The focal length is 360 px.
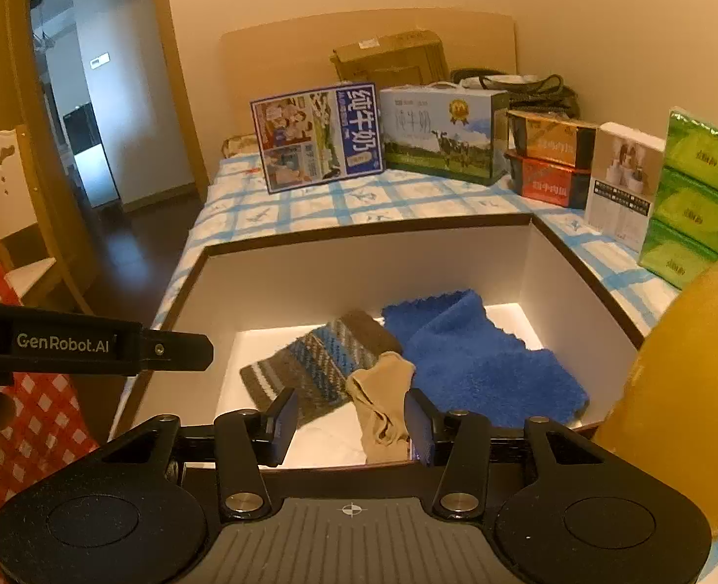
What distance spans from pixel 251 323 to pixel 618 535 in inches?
15.99

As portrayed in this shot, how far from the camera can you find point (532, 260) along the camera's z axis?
35.8 cm

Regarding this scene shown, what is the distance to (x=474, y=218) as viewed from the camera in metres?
0.349

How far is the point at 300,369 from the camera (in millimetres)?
331

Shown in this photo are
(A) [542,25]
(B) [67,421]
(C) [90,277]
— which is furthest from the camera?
(C) [90,277]

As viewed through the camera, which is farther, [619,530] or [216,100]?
[216,100]

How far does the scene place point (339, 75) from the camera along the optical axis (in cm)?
131.6

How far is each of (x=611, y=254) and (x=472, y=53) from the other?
4.560ft

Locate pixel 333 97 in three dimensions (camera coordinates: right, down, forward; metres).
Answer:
(-0.054, -0.431, 0.730)

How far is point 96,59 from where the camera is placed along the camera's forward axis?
1818 millimetres

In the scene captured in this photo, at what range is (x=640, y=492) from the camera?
0.047 meters

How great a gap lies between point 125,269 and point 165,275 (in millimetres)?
393

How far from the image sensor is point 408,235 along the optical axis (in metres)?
0.355

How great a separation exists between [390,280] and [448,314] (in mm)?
70

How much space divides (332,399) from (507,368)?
0.155 meters

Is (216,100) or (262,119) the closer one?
(262,119)

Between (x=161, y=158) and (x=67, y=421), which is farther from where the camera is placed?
(x=161, y=158)

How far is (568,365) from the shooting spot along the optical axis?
295mm

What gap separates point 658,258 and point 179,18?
5.949ft

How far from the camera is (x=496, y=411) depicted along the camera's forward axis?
0.264 meters

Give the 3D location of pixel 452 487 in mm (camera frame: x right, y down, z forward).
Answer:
(18, 36, 60)

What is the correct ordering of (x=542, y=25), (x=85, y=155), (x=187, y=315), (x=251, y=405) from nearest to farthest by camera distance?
(x=187, y=315), (x=251, y=405), (x=542, y=25), (x=85, y=155)

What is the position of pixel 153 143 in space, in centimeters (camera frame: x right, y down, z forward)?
(-155.2, -115.3, 232.2)
